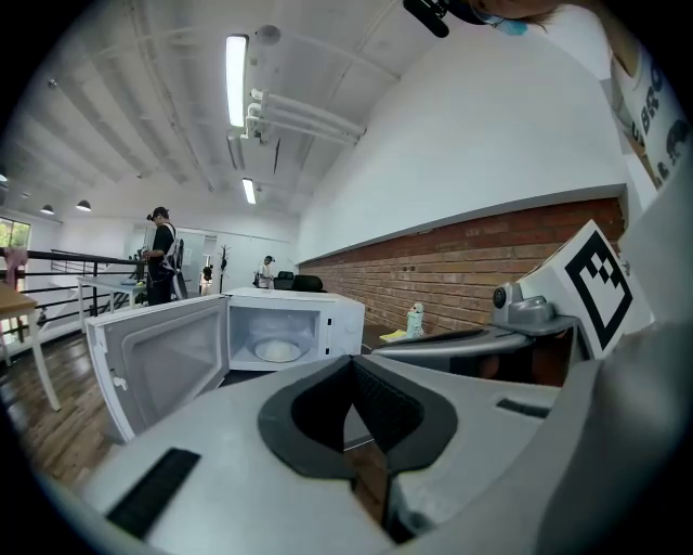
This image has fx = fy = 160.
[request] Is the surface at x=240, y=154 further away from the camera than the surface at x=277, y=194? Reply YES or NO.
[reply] NO
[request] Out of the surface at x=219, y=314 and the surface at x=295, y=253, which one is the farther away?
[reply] Given the surface at x=219, y=314 and the surface at x=295, y=253, the farther one from the lens is the surface at x=295, y=253.
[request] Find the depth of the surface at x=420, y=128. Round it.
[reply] The photo places the surface at x=420, y=128 at a depth of 0.8 m.
